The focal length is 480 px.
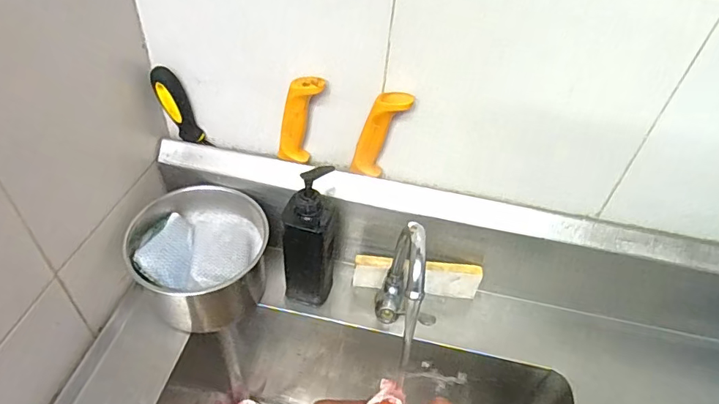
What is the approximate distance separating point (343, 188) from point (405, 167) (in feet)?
0.297

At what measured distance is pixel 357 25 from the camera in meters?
0.519

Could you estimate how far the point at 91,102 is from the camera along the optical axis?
0.537m

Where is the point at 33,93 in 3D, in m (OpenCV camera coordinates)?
(-0.318, -0.106, 0.463)

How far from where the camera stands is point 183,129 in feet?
2.181

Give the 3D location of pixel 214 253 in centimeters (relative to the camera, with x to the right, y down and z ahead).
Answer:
(-19.0, 6.8, 62.3)

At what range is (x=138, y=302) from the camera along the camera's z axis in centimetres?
64.3

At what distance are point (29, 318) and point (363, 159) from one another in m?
0.409

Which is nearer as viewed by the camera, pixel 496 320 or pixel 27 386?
pixel 27 386

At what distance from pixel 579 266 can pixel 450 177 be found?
0.944 feet

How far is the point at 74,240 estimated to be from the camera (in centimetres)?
54.9

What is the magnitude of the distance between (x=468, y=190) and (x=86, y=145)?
47.3cm

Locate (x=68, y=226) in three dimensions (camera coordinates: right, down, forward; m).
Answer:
(-0.331, 0.028, 0.540)

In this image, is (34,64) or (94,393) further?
(94,393)

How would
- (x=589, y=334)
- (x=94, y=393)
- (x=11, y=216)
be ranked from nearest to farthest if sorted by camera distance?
(x=11, y=216) < (x=94, y=393) < (x=589, y=334)

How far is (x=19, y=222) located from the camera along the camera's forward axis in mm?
463

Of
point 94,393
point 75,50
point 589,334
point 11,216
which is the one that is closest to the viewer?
point 11,216

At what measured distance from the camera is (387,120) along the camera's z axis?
56.4 cm

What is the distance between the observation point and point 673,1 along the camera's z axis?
1.434ft

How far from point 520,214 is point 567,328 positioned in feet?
0.618

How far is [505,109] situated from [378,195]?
0.207 metres

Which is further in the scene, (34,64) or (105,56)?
(105,56)

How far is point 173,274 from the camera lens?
0.602m
